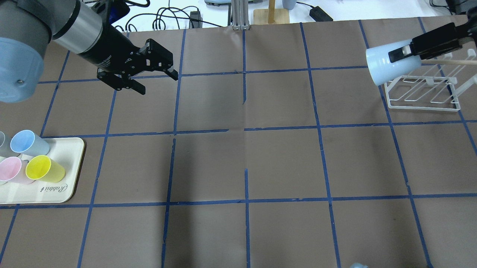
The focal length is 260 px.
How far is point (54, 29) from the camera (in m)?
0.371
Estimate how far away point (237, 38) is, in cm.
104.5
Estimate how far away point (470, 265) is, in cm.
69.0
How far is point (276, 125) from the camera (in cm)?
88.3
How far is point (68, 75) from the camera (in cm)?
103.2
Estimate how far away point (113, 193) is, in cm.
81.8
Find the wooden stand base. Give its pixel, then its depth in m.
(272, 15), 1.144 m
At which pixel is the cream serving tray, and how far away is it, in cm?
(67, 153), 88.0 cm
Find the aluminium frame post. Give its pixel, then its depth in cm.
(240, 21), 102.8 cm
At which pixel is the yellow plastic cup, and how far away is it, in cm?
(40, 167), 82.6 cm
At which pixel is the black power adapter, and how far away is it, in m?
(316, 13), 1.157 m
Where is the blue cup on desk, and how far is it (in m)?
(287, 5), 1.178 m
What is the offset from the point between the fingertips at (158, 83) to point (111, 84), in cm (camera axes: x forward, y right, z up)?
-3.8, -8.5, -0.9
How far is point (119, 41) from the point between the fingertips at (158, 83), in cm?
14.3
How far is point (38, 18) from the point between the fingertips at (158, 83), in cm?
26.4
